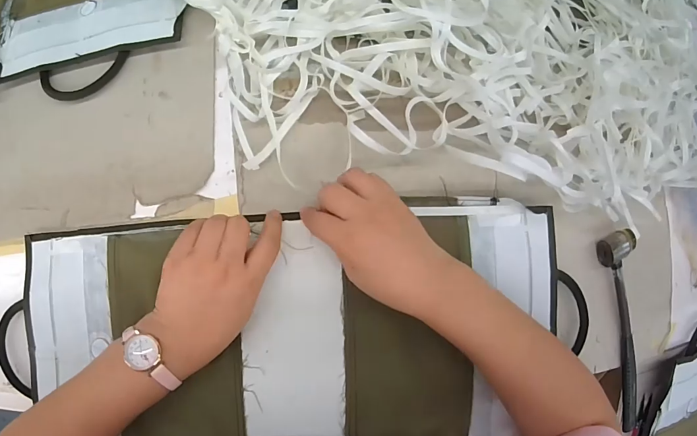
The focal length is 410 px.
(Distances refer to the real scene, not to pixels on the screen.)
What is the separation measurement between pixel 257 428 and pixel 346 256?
17.5 centimetres

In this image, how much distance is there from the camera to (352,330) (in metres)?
0.345

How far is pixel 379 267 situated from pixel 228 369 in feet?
0.520

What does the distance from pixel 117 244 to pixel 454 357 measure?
0.327 m

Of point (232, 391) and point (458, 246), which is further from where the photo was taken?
point (458, 246)

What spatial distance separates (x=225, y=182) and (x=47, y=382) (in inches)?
10.52

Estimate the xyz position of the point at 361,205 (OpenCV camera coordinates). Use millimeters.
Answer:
(10, -9, 302)

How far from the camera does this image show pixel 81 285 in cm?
31.2

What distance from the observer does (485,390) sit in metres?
0.354

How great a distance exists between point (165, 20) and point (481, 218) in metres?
0.367

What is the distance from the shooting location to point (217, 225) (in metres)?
0.298

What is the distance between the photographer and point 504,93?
14.69 inches

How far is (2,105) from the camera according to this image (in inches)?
12.97

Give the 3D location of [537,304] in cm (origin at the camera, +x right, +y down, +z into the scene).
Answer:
(19.1, 7.6, 36.6)

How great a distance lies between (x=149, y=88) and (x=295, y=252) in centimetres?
22.2

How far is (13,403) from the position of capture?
0.292 meters

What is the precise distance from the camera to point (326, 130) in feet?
1.225

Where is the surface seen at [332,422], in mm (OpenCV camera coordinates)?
(-7, 179, 329)

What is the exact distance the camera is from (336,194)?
0.313m

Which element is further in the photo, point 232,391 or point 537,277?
point 537,277
